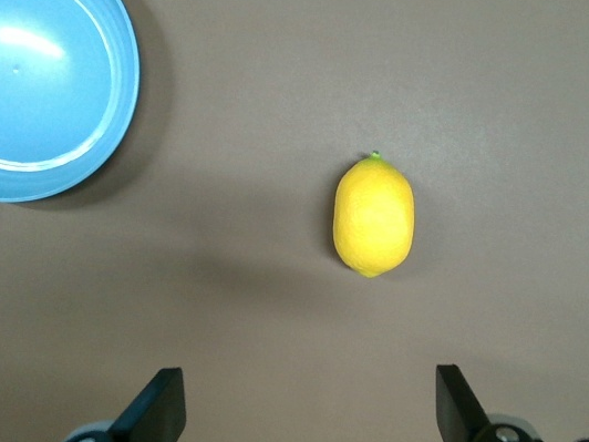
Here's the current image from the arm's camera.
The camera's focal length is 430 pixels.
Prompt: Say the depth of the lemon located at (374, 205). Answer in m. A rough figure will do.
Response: 0.29 m

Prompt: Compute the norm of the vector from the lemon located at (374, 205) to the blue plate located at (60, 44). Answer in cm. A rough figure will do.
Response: 26 cm

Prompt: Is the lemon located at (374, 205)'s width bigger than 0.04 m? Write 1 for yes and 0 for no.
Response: 1

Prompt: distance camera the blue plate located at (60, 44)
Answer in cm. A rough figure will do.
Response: 32 cm

